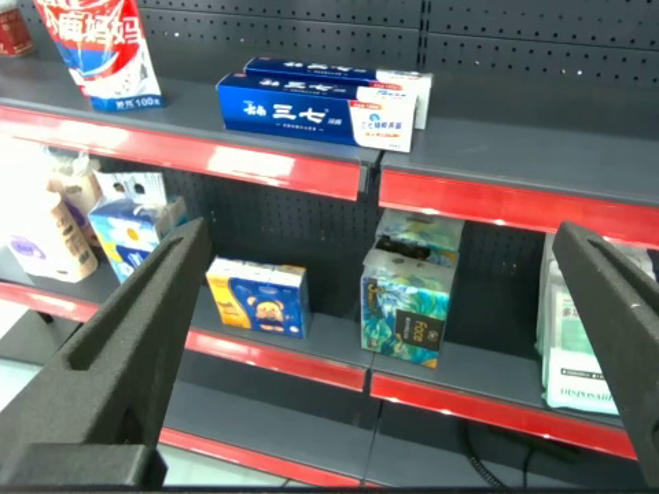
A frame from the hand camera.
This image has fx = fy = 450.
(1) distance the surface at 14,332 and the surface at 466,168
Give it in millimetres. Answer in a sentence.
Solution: Measured in 3D, the distance from the surface at 14,332 to the surface at 466,168 is 1562 mm.
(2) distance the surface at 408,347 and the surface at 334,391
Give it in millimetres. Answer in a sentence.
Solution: Measured in 3D, the distance from the surface at 408,347 to the surface at 334,391 is 443 mm.
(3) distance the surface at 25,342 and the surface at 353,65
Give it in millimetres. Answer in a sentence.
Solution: Measured in 3D, the distance from the surface at 25,342 to the surface at 353,65 is 1349 mm.
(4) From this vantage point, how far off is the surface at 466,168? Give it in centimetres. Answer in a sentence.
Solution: The distance from the camera to the surface at 466,168 is 47.2 cm.
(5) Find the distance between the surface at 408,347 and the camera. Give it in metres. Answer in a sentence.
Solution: The surface at 408,347 sits 0.735 m from the camera.
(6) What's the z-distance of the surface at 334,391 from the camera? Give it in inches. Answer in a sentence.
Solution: Relative to the camera, the surface at 334,391 sits at a depth of 43.9 in.
